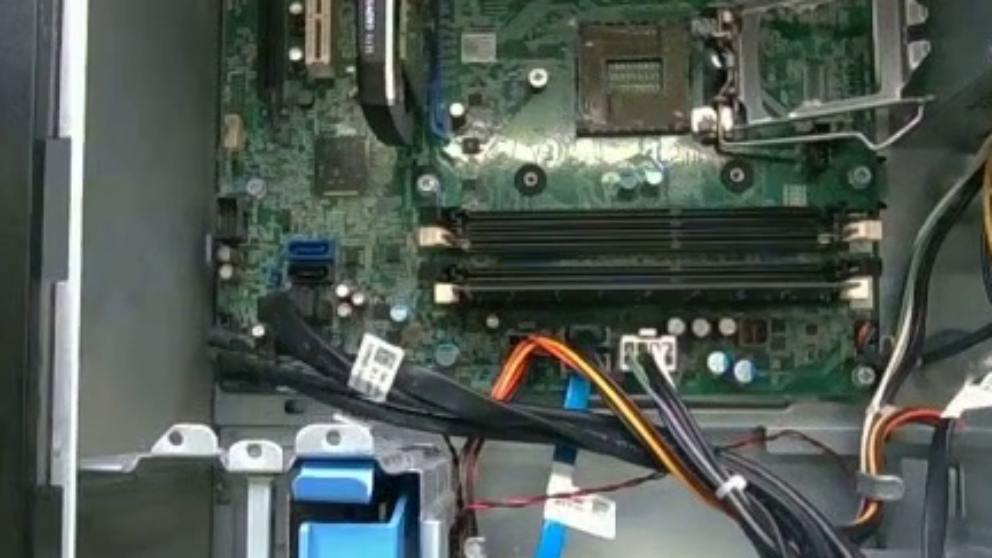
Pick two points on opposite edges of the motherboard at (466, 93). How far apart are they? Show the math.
True span ~ 23.8 cm
Edges: (224, 85), (885, 108)
Span in the image = sqrt((885 - 224)**2 + (108 - 85)**2) = 661 px
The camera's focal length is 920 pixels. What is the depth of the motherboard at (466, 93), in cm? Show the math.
Distance = focal length * true span / span in the image = 920 * 23.8 / 661 = 33.1 cm
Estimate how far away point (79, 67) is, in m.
0.199
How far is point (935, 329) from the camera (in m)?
0.328
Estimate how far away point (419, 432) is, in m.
0.282
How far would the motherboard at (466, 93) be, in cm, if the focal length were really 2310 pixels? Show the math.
Distance = focal length * true span / span in the image = 2310 * 23.8 / 661 = 83.2 cm
